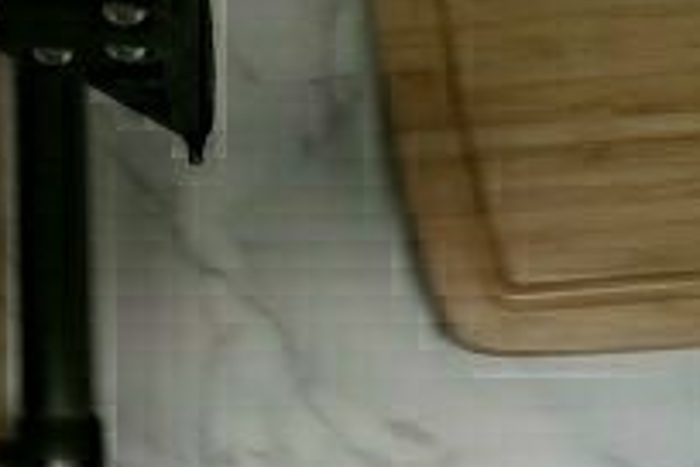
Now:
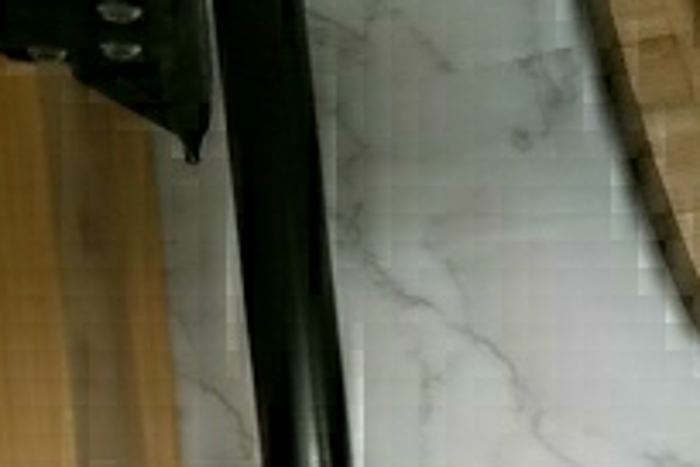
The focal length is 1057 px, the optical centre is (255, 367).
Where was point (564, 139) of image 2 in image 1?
[343, 149]
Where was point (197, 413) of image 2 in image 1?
hidden
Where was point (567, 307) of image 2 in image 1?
[338, 291]
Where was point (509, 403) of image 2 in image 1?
[282, 368]
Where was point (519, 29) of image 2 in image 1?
[319, 56]
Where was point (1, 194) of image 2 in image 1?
out of view
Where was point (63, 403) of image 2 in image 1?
out of view
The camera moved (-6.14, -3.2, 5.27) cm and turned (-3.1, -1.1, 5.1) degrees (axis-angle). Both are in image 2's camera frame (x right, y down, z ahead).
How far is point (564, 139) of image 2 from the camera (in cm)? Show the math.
Match in image 1: (343, 149)
Lens distortion: small
With the camera's turn undone = (343, 149) rotated by (3.1, 1.1, -5.1) degrees = (342, 80)
Shift in x = 342 - 564 = -222 px
Pixels from centre = 342 - 255 = 87 px
Depth = (focal length * move right - pixels from centre * move ahead) / shift = (1057 * (-6.14) - 87 * 5.27) / (-222) = (-6489.98 - 458.49) / (-222) = -6948.47 / (-222) = 31.3 cm
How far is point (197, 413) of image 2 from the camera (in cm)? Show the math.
Match in image 1: hidden, so can't triangulate
Depth: about 33.1 cm
